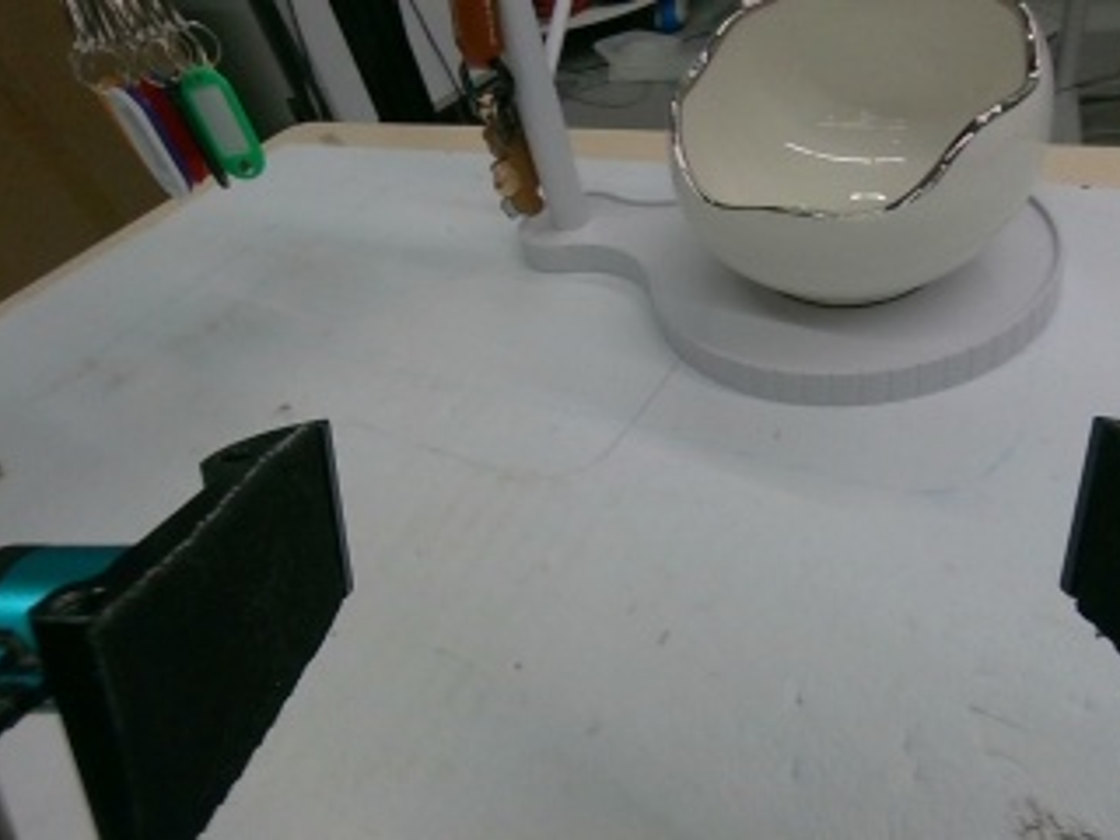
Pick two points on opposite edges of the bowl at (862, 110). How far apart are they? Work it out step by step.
True size ≈ 12.3 cm
Edge pixels: (673, 152), (1041, 152)
Size in the image = 1041 − 673 = 368 px
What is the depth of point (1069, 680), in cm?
19.2
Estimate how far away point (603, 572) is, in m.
0.248
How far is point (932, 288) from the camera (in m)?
0.294
